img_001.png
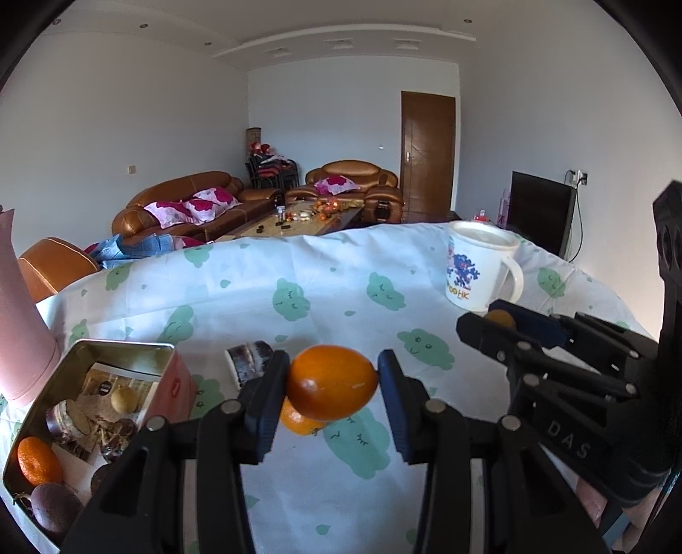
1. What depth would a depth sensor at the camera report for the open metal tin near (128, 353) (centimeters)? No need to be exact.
19
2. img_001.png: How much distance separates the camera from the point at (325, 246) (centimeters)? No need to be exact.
36
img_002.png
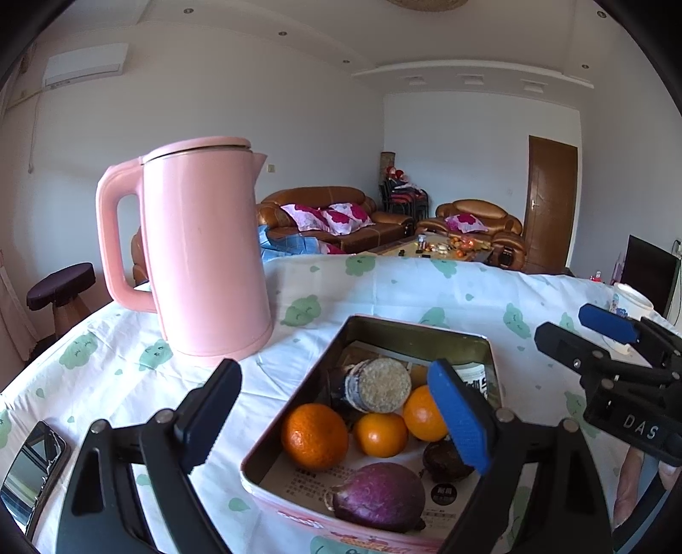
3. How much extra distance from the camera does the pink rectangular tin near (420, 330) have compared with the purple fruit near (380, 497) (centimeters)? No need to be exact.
16
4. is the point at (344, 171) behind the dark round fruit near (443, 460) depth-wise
Yes
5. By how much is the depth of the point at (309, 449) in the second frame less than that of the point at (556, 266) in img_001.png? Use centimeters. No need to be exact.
17
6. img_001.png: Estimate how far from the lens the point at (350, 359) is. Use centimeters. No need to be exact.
11
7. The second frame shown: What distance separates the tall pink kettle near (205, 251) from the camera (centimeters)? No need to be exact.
23
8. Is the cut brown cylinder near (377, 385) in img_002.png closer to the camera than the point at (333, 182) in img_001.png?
Yes
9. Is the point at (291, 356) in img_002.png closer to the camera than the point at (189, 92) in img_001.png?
Yes
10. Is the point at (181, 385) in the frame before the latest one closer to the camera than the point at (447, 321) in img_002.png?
Yes
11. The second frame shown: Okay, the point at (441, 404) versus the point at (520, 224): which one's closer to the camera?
point at (441, 404)
